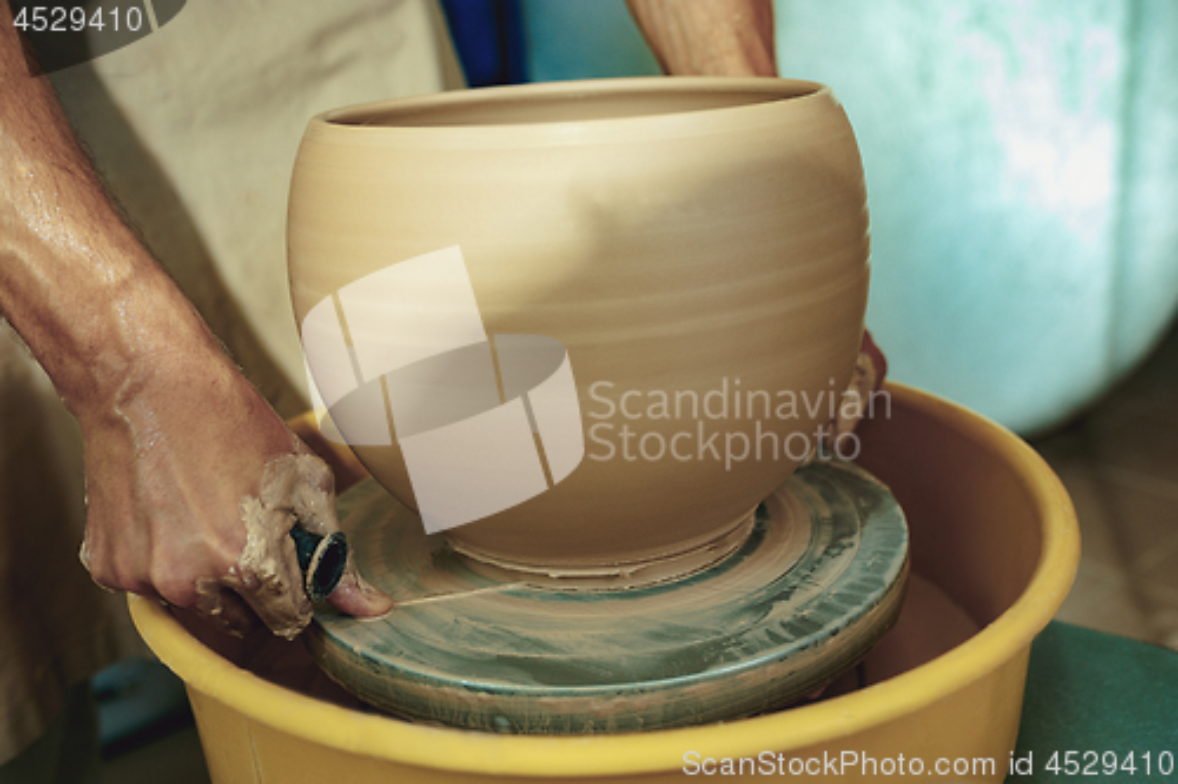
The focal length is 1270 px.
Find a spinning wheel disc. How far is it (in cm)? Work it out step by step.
Position in the image: (620, 634)
Opposite edges: (314, 653), (903, 582)
Span in the image = √((903 − 314)² + (653 − 582)²) = 593 px
Actual span ≈ 30.9 cm
Depth = focal length × actual span ÷ span in the image = 1270 × 30.9 ÷ 593 = 66.2 cm
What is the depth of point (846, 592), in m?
0.68
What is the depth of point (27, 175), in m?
0.63
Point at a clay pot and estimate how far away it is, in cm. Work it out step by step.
Position in the image: (597, 276)
Opposite edges: (290, 248), (861, 333)
Span in the image = √((861 − 290)² + (333 − 248)²) = 577 px
Actual span ≈ 27.7 cm
Depth = focal length × actual span ÷ span in the image = 1270 × 27.7 ÷ 577 = 61.0 cm
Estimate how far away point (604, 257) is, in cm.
58.5
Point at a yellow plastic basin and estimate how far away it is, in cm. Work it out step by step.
Position in the image: (896, 716)
Opposite edges: (217, 773), (1073, 575)
Span in the image = √((1073 − 217)² + (773 − 575)²) = 879 px
Actual span ≈ 42.3 cm
Depth = focal length × actual span ÷ span in the image = 1270 × 42.3 ÷ 879 = 61.1 cm
